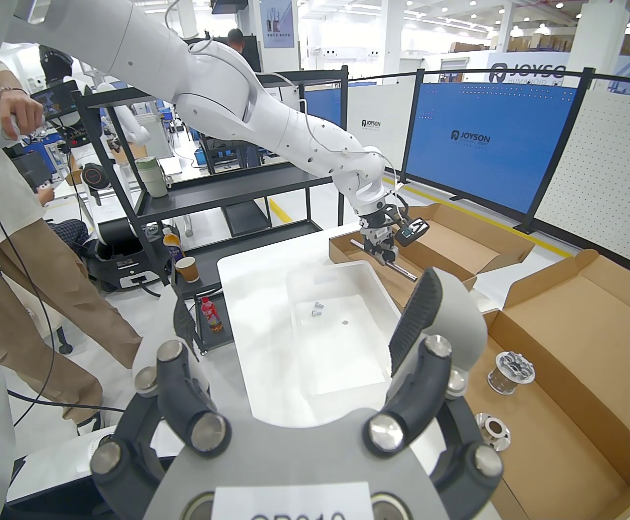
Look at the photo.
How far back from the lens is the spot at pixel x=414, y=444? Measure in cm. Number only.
33.0
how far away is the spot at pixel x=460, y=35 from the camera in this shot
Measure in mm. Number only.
3824
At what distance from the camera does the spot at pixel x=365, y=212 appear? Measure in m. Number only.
0.540
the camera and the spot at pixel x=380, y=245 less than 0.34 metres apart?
no
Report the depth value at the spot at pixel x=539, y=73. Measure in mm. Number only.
1562
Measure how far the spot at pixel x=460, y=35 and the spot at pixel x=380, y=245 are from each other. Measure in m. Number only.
5.678
